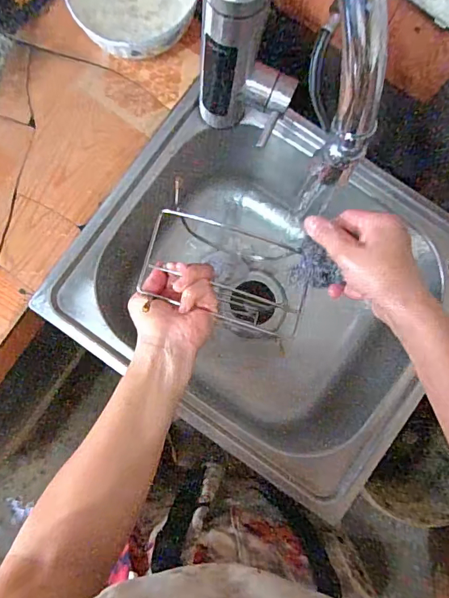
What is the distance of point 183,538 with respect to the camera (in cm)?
42.9

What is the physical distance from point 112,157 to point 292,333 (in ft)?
1.180

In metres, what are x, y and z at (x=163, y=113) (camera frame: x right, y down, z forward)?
(-0.077, -0.228, 0.555)

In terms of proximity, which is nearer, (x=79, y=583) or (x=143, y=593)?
(x=143, y=593)

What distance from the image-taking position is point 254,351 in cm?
68.8

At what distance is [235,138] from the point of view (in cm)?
63.1

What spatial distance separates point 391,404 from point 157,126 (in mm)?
438

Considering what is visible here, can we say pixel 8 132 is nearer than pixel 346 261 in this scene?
No

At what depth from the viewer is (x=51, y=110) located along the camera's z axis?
1.808 feet

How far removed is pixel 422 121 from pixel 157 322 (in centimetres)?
40.4

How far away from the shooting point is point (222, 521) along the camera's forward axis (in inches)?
18.37

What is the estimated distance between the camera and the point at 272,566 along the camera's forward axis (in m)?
0.398

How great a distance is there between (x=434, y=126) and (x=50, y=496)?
576 mm

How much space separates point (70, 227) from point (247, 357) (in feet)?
1.060

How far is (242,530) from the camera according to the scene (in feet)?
1.466

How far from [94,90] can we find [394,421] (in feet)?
1.772

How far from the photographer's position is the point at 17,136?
54.3cm

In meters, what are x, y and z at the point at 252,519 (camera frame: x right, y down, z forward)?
(0.031, 0.251, 0.490)

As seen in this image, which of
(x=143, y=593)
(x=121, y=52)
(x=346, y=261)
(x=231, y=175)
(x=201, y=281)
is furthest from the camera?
(x=231, y=175)

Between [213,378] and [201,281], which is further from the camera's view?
[213,378]

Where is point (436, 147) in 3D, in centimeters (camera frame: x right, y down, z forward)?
(25.9, -18.5, 57.6)

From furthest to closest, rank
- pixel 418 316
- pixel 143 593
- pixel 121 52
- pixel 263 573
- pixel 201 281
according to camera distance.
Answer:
pixel 121 52 → pixel 201 281 → pixel 418 316 → pixel 263 573 → pixel 143 593

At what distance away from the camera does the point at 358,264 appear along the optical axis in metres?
0.395
